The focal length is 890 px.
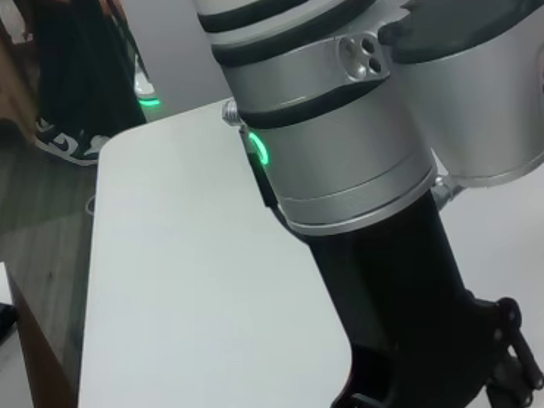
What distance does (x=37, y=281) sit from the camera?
189.9cm

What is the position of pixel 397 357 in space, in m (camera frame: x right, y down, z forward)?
(0.041, 0.051, 0.295)

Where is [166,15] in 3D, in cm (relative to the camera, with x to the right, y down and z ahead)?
(-9.4, -16.8, 80.5)

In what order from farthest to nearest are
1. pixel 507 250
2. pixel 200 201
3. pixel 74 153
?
pixel 74 153
pixel 200 201
pixel 507 250

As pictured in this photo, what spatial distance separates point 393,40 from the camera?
0.249 meters

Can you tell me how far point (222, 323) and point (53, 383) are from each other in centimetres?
52.5

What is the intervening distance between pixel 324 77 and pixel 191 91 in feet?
1.960

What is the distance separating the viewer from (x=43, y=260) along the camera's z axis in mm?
1962

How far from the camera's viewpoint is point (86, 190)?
2.158m

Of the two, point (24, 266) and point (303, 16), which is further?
point (24, 266)

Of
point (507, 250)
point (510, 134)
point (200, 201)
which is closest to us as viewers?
point (510, 134)

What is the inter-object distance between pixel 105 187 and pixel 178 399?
249mm

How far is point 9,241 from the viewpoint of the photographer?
6.771ft

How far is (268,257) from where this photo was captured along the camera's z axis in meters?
0.564

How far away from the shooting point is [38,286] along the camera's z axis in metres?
1.882

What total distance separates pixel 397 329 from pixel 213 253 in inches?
11.85

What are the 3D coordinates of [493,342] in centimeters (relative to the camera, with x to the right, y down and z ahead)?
(7.7, 4.9, 31.8)

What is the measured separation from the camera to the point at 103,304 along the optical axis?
22.37 inches

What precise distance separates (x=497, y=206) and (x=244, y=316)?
166mm

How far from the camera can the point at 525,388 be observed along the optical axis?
13.95 inches

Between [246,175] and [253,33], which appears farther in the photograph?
[246,175]

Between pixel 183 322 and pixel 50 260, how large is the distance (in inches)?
58.54

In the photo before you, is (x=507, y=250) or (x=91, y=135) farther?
(x=91, y=135)
